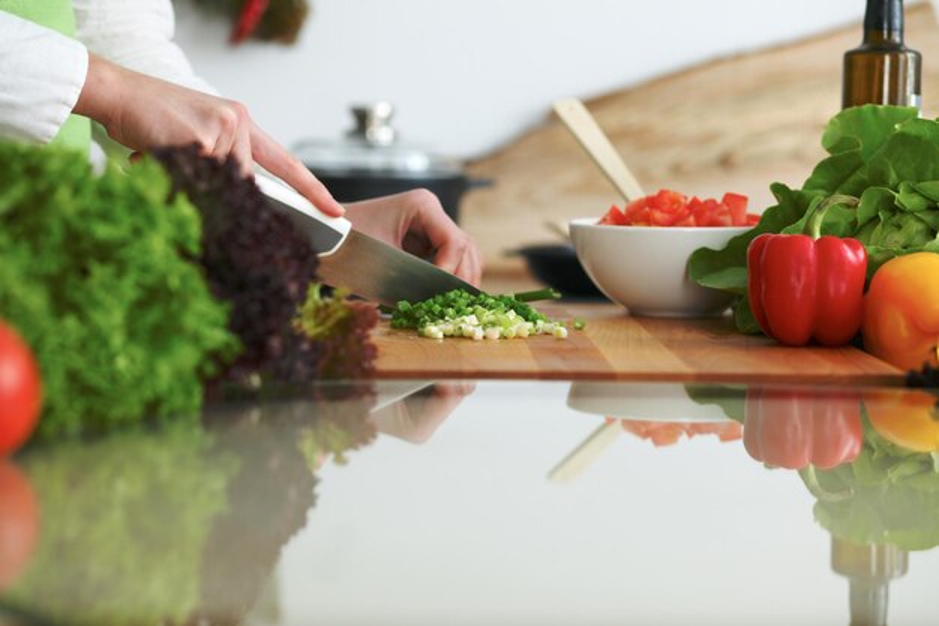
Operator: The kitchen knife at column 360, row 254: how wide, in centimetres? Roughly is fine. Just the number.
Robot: 4
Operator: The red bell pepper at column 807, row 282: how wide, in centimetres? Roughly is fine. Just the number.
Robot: 9
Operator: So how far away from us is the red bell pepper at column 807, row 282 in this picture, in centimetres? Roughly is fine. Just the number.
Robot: 164
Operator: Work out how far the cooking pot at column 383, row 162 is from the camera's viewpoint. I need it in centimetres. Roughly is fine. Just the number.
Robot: 269
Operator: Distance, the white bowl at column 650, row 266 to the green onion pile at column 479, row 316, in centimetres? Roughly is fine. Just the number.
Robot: 25
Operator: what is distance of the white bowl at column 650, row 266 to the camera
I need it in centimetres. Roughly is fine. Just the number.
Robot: 185
